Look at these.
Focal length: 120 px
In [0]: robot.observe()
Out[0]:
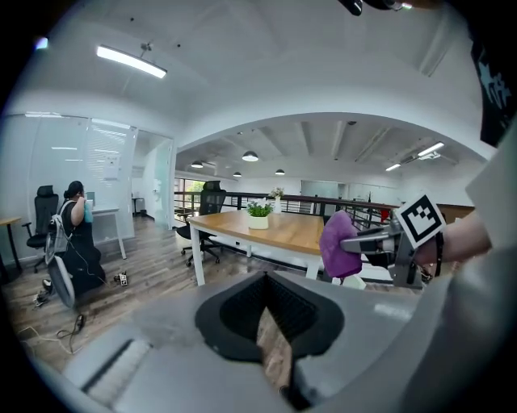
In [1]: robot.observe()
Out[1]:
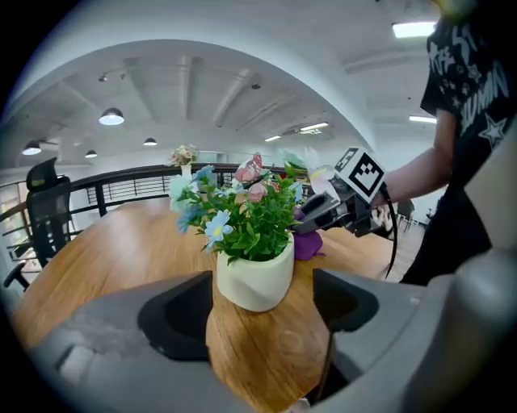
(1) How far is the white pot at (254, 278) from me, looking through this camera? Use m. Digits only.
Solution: 0.12
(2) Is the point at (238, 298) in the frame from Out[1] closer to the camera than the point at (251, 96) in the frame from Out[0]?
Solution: Yes.
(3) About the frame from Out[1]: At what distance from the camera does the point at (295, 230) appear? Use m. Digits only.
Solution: 0.22
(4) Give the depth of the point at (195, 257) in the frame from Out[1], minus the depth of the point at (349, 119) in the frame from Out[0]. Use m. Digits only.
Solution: -1.00
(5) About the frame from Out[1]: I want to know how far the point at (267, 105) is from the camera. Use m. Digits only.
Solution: 3.55
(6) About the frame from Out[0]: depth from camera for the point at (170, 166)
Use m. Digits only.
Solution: 2.62
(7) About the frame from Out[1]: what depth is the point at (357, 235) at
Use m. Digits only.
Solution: 0.21
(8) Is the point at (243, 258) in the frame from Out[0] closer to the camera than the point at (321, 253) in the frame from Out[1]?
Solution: No.
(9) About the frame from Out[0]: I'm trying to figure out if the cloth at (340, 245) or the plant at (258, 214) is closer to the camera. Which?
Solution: cloth
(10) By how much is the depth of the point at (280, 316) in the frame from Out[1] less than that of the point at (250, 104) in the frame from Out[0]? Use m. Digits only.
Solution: 1.59
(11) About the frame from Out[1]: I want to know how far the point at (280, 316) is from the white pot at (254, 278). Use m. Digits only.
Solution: 0.07
